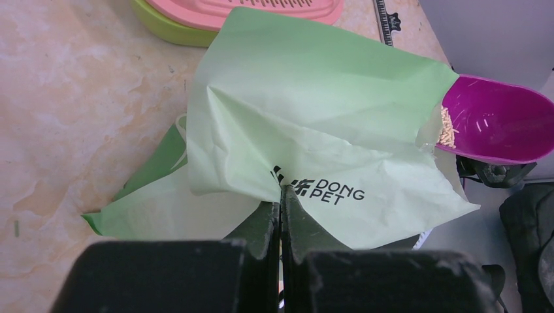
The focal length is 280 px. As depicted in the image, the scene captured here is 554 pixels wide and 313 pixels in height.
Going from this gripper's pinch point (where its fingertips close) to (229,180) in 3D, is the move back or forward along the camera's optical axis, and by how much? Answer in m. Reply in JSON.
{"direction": "back", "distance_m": 0.044}

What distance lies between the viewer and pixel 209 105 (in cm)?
10.3

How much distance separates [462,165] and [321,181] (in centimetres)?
45.2

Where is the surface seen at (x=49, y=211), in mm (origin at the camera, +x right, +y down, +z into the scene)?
(-219, 52, 263)

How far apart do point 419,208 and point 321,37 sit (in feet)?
0.39

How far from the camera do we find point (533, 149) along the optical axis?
20.1 cm

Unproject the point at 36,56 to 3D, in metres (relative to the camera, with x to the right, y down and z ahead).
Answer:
(-0.244, -0.100, 0.278)

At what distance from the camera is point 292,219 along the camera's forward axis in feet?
0.32

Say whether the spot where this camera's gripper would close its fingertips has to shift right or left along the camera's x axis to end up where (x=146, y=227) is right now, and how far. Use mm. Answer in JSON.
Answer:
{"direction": "left", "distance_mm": 137}

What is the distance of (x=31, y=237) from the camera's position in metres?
0.25

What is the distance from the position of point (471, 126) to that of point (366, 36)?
1.217ft

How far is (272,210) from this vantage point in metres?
0.11

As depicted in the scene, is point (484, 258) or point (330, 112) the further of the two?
point (484, 258)

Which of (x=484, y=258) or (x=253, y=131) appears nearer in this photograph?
(x=253, y=131)

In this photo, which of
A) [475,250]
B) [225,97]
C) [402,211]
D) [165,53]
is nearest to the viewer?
[225,97]

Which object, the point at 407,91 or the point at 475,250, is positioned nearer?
the point at 407,91

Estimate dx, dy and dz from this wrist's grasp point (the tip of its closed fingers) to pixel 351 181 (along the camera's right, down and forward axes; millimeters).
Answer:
(39, -5, 8)

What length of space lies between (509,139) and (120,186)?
35.7cm

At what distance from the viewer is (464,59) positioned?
0.71 m

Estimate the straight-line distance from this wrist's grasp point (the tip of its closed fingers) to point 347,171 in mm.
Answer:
37

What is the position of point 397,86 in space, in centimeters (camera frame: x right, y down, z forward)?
(5.1, -3.1, 12.3)

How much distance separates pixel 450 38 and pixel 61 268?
87.3cm

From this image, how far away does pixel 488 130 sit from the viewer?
0.726ft

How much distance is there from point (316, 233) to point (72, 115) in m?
0.31

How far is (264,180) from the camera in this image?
0.391 ft

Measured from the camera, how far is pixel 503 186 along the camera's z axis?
18.41 inches

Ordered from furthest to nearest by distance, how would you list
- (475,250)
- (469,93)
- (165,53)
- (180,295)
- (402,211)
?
(475,250) > (165,53) > (469,93) > (402,211) > (180,295)
